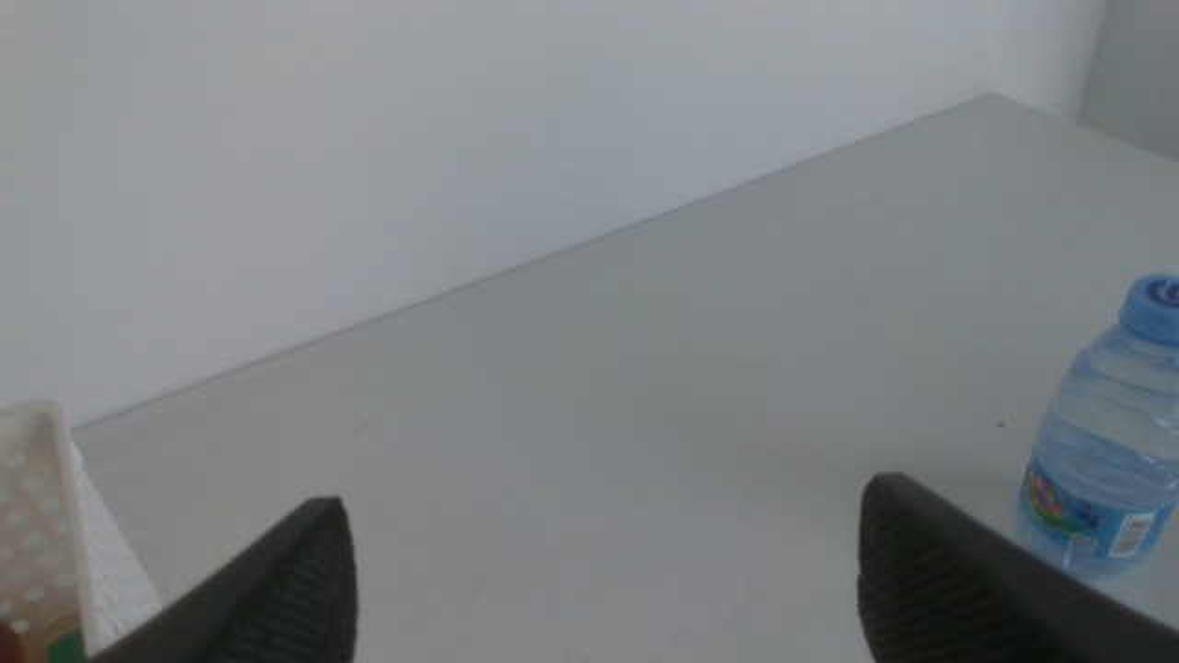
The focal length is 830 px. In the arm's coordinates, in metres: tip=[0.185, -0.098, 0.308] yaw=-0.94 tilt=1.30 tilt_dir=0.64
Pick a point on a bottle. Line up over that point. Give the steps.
Bottle: pixel (1098, 490)
Where the gripper would land: below the image
Gap right in the image ≈ 0.216 m
Gap up in the image ≈ 0.185 m
Image right, in the arm's axes = (cos(yaw), sin(yaw)) = (cos(-0.94), sin(-0.94)) = (0.590, -0.808)
Image up, in the arm's axes = (-sin(yaw), cos(yaw)) = (0.808, 0.590)
Move = gap right × image right + gap up × image up = 0.216 × (0.590, -0.808) + 0.185 × (0.808, 0.590) = (0.277, -0.065) m
New position = tip + move = (0.185, -0.098) + (0.277, -0.065) = (0.462, -0.163) m
Distance to move = √(0.277² + (-0.065)²) = 0.285 m
Lined up already (within 0.02 m)? 0.285 ≥ 0.02, so no
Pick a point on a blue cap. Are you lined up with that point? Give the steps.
Blue cap: pixel (1152, 297)
Where the gripper would land: below the image
Gap right in the image ≈ 0.230 m
Gap up in the image ≈ 0.217 m
Image right, in the arm's axes = (cos(yaw), sin(yaw)) = (cos(-0.94), sin(-0.94)) = (0.590, -0.808)
Image up, in the arm's axes = (-sin(yaw), cos(yaw)) = (0.808, 0.590)
Move = gap right × image right + gap up × image up = 0.230 × (0.590, -0.808) + 0.217 × (0.808, 0.590) = (0.311, -0.058) m
New position = tip + move = (0.185, -0.098) + (0.311, -0.058) = (0.496, -0.156) m
Distance to move = √(0.311² + (-0.058)²) = 0.316 m
Lined up (within 0.02 m)? 0.316 ≥ 0.02, so no
